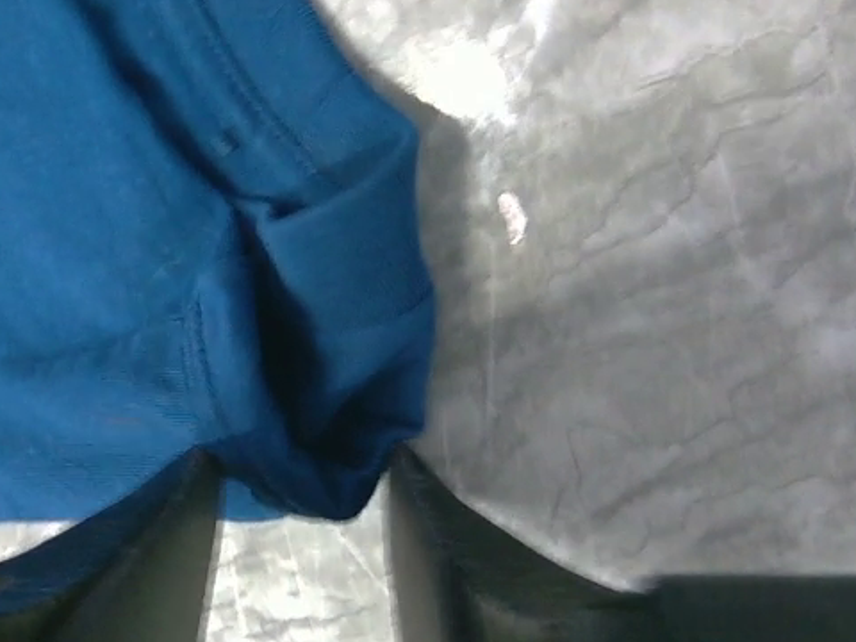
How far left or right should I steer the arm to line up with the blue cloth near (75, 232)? 0.052 m to the left
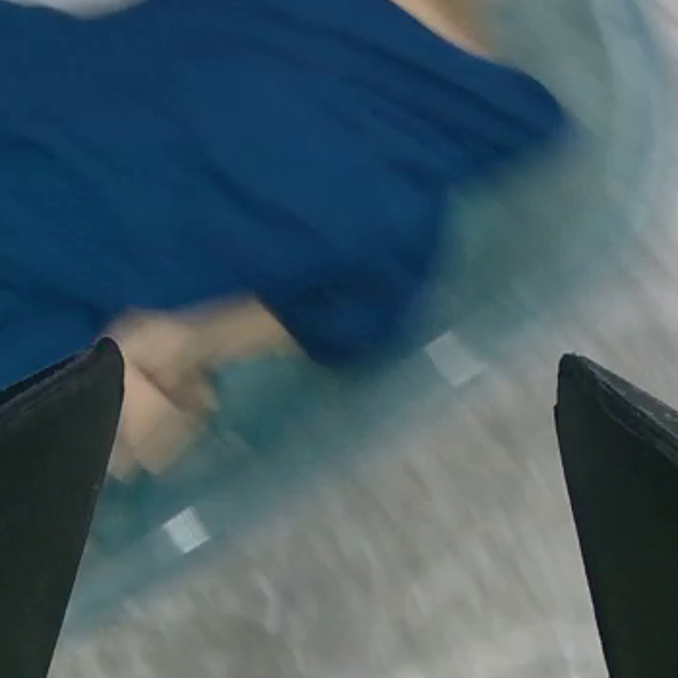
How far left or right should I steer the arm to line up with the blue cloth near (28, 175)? 0.093 m to the left
